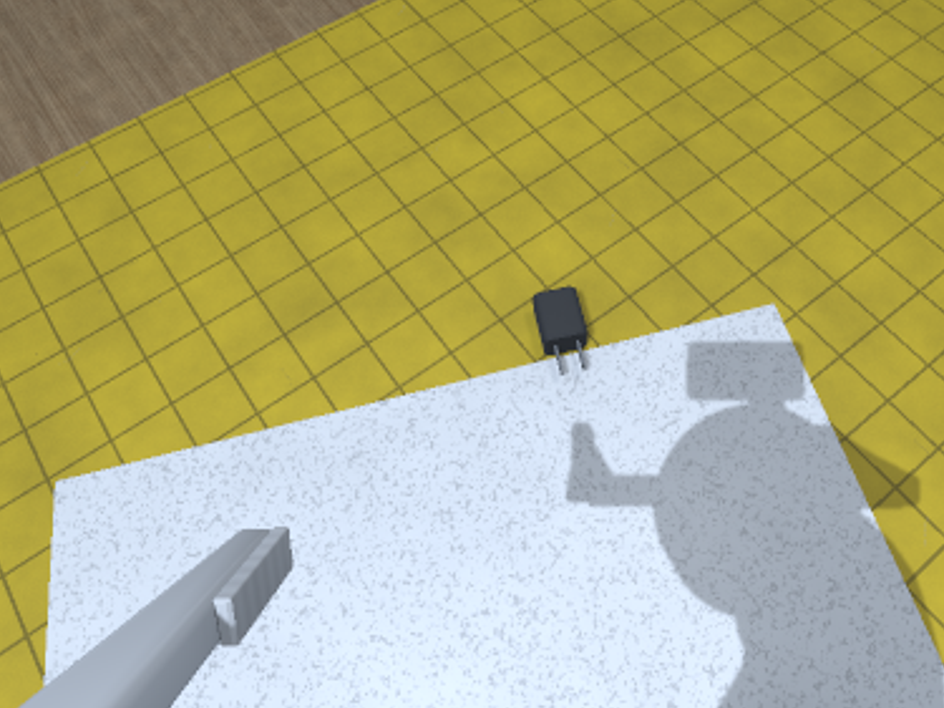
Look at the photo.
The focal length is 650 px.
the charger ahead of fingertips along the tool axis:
26.4 cm
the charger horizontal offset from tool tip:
left by 1.3 cm
